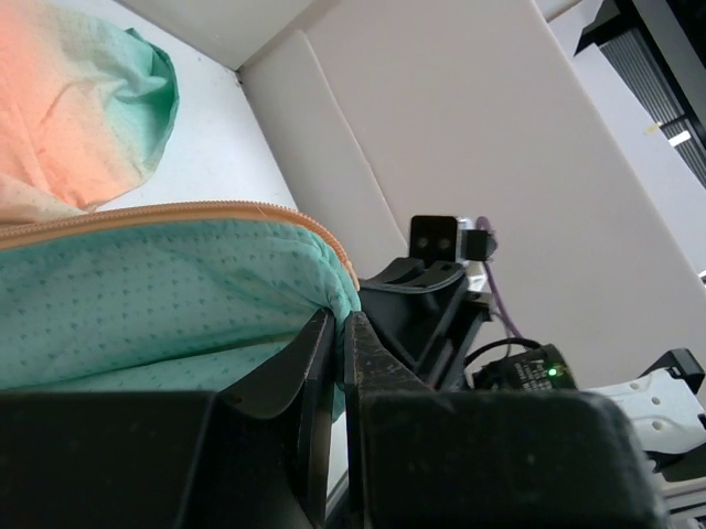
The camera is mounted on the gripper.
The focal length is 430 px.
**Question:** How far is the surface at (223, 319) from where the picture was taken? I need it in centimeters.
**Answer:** 16.2 centimeters.

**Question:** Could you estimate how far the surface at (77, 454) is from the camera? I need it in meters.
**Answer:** 0.032 meters.

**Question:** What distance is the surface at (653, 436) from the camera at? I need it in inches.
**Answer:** 14.4 inches.

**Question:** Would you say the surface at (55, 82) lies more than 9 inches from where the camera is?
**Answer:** Yes.

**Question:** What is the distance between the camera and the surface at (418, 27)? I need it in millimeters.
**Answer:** 755 millimeters.

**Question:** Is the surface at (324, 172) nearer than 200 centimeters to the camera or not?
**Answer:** Yes.

